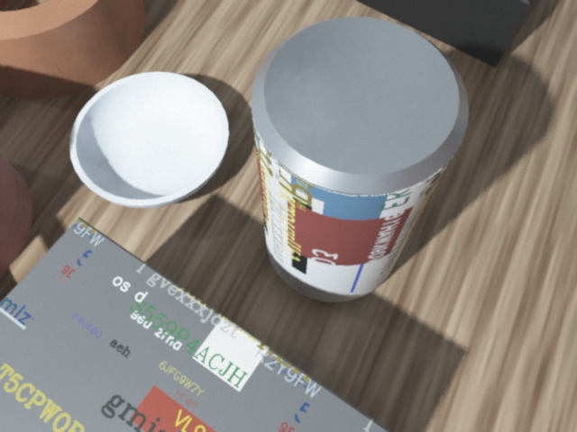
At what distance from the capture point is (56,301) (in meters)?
0.181

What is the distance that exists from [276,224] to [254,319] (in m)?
0.071

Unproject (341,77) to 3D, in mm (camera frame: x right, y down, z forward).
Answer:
(16, -42, 157)

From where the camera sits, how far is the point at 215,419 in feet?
0.541

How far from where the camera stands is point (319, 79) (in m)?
0.157

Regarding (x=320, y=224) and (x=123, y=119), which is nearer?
(x=320, y=224)

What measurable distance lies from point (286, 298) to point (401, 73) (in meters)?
0.132

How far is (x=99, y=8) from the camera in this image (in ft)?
0.902

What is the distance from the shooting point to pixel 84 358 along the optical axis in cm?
17.3

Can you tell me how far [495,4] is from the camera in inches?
11.00

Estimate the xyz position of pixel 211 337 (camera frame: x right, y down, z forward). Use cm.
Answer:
(-2.6, 4.1, 17.6)

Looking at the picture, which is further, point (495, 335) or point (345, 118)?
point (495, 335)

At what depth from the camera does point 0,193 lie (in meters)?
0.242

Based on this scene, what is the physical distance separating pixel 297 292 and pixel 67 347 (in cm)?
11.3

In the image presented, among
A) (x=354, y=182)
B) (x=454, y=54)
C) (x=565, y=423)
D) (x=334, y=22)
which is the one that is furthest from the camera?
(x=454, y=54)

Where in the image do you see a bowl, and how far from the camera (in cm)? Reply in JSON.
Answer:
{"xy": [150, 139], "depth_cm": 28.7}

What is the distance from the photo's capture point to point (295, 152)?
147 mm

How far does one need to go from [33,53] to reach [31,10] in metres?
0.021
